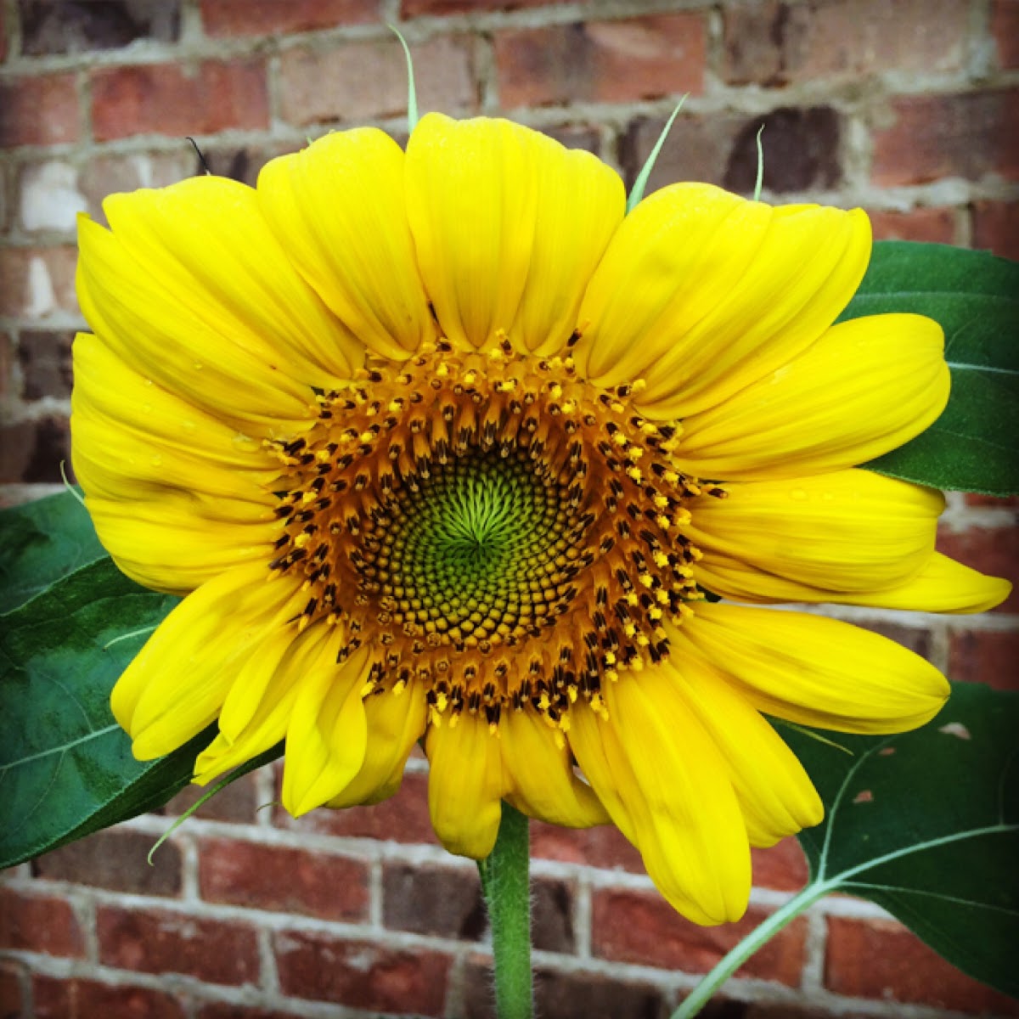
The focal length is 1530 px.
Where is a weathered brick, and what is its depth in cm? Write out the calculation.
Position in the image: (735, 149)
Endpoints: (622, 153), (840, 144)
Size in the image = sqrt((840 - 622)**2 + (153 - 144)**2) = 218 px
True size ~ 18.3 cm
Depth = focal length * true size / size in the image = 1530 * 18.3 / 218 = 128.4 cm
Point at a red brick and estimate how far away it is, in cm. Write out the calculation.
Position in the image: (684, 938)
Endpoints: (591, 920), (801, 959)
Size in the image = sqrt((801 - 591)**2 + (959 - 920)**2) = 214 px
True size ~ 20.3 cm
Depth = focal length * true size / size in the image = 1530 * 20.3 / 214 = 145.1 cm
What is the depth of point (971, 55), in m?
1.213
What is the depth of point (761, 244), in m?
0.563
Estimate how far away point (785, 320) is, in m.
0.572
